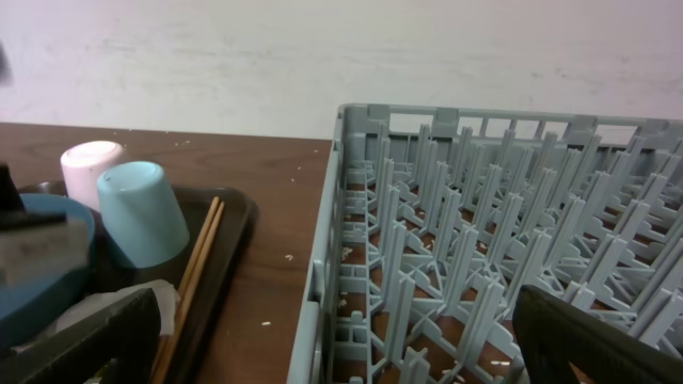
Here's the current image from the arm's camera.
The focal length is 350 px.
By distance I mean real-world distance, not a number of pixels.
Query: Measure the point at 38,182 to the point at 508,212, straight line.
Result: Best guess: 57.8 centimeters.
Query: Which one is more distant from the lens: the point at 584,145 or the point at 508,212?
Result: The point at 584,145 sits farther back.
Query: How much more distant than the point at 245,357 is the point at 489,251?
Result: About 8.0 centimeters further away.
